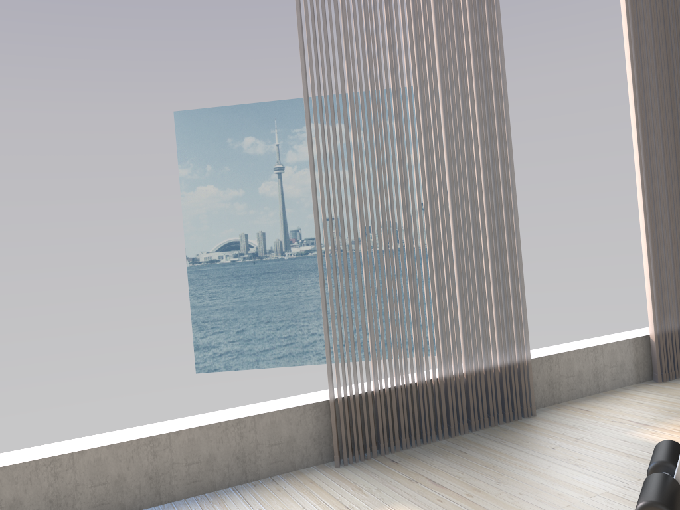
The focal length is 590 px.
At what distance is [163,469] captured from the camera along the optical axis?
221cm

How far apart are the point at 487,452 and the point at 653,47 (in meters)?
2.57

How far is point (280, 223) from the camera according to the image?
3251 cm

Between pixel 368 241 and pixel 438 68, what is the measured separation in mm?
924

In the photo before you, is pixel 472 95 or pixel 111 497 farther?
pixel 472 95

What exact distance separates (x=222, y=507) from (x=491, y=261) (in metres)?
1.63

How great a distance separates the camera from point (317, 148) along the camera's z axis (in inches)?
96.6

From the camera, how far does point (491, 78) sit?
2876mm

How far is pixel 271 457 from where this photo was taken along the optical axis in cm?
239

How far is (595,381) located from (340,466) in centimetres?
161

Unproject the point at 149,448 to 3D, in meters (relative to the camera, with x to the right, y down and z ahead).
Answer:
(-0.71, 0.72, 2.19)

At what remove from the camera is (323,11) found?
8.17 ft

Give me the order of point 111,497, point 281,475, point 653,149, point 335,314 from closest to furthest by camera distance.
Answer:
point 111,497
point 281,475
point 653,149
point 335,314

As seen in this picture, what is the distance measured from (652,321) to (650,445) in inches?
46.0

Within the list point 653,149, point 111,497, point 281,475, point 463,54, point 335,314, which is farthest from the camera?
point 335,314

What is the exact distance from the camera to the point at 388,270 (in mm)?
2580

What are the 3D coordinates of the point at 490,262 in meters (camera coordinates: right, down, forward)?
(0.73, 0.04, 2.87)

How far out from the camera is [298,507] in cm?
207

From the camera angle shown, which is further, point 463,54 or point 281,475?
point 463,54

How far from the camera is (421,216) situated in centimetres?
266

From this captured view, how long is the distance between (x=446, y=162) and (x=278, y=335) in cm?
3039

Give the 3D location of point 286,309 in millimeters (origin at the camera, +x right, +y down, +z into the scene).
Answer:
(-2951, 3024, 32508)

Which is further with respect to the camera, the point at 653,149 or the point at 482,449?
the point at 653,149
